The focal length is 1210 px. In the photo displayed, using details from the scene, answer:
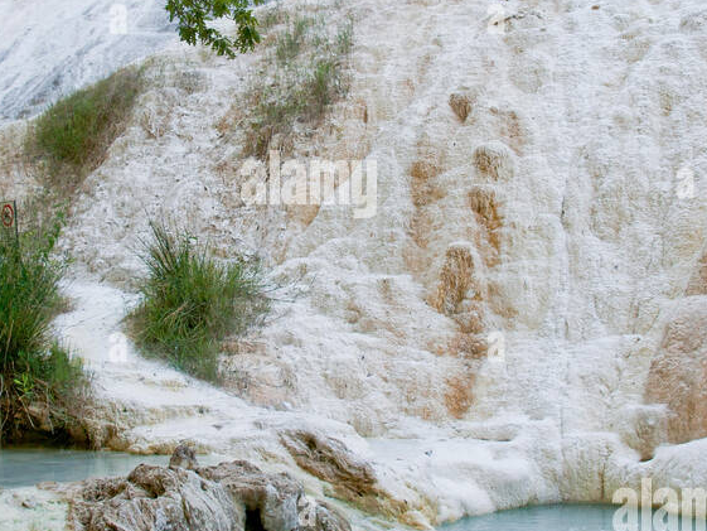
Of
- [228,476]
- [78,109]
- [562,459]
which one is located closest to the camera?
[228,476]

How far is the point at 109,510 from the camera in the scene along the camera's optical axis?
464cm

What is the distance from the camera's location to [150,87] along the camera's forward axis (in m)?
10.3

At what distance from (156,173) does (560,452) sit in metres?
4.52

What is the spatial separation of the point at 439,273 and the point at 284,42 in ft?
10.1

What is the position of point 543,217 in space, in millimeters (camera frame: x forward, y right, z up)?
(7883, 1232, 312)

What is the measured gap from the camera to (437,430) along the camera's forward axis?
704 cm

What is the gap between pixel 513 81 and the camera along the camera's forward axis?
343 inches

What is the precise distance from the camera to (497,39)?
9.06m

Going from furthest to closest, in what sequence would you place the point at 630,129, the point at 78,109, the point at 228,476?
the point at 78,109 → the point at 630,129 → the point at 228,476

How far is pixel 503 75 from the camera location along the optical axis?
877cm

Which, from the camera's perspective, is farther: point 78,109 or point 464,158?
point 78,109

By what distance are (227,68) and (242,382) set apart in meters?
3.99

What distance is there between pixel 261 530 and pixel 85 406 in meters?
1.90

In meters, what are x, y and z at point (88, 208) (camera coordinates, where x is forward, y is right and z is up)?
(9.66, -2.14, 0.46)

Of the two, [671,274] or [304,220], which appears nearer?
[671,274]

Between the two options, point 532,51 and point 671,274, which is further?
point 532,51

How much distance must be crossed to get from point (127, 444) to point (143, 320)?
1.31m

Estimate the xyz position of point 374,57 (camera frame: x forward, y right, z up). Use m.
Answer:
(9.63, 0.17, 1.66)

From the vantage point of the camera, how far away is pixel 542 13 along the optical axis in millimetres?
9113

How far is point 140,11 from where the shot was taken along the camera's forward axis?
12010mm

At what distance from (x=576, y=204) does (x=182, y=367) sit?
2748 millimetres

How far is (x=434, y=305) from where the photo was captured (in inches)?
307
